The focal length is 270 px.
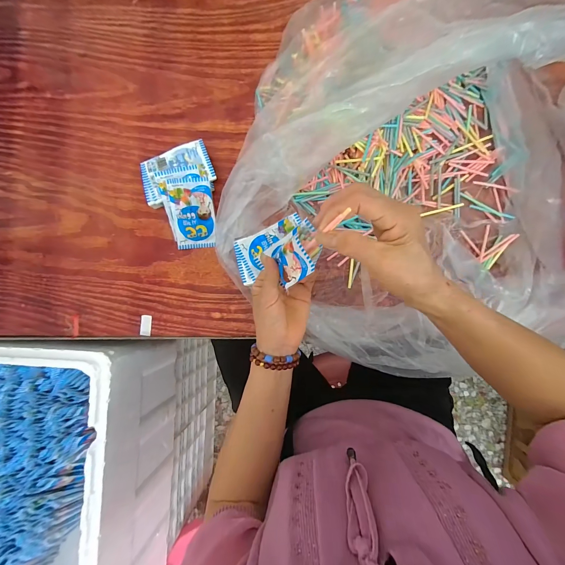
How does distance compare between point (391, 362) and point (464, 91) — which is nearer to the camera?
point (391, 362)

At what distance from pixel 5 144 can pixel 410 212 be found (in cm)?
66.8

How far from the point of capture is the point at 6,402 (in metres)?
0.556

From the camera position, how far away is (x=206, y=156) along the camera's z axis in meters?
0.411

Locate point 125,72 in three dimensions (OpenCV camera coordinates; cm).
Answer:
(-26.8, -35.8, 45.7)

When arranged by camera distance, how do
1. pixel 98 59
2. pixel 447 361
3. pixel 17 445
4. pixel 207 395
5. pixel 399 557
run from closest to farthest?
1. pixel 399 557
2. pixel 447 361
3. pixel 98 59
4. pixel 17 445
5. pixel 207 395

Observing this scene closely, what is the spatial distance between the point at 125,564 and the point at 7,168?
2.332ft

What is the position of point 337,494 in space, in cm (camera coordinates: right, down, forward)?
(5.0, 19.2, 24.2)

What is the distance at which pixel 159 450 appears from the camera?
54.9 centimetres

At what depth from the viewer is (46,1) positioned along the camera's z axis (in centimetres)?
47.6

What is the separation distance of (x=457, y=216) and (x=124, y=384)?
588mm

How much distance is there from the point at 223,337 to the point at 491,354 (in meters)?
0.332

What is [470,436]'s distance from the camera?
937 mm

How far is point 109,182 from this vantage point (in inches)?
17.63

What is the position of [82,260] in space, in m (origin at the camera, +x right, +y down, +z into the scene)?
(-0.334, -0.037, 0.446)

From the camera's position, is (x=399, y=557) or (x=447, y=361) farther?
(x=447, y=361)

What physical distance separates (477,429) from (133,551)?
105.2cm

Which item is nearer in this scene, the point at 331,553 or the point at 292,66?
the point at 331,553

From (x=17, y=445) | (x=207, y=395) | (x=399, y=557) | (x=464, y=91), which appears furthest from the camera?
(x=207, y=395)

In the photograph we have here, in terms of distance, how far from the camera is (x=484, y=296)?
0.353m

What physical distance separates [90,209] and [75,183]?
55 millimetres

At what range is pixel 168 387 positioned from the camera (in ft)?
1.912

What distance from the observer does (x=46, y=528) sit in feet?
1.727
